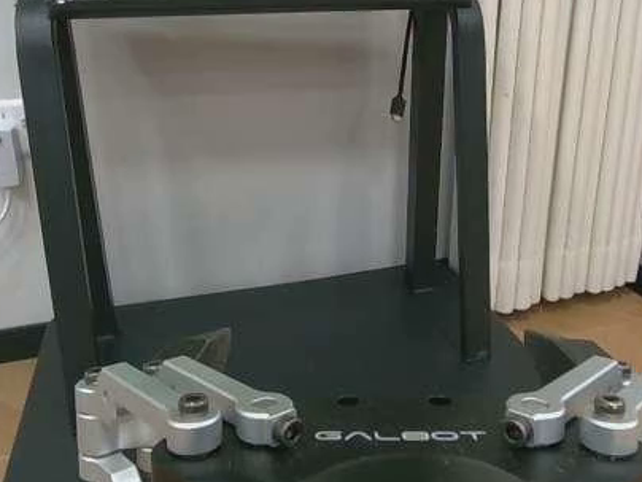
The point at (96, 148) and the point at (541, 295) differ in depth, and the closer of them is the point at (96, 148).
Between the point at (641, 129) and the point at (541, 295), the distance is 35.6 centimeters.
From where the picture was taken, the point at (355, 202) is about 113.2 centimeters away.
